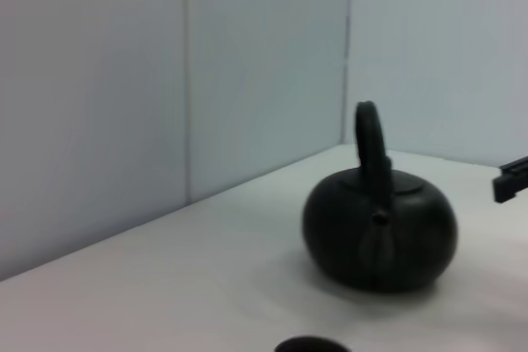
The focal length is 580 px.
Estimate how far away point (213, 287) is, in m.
0.493
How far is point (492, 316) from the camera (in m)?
0.456
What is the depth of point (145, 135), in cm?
61.9
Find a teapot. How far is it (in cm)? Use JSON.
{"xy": [379, 229], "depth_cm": 40.7}
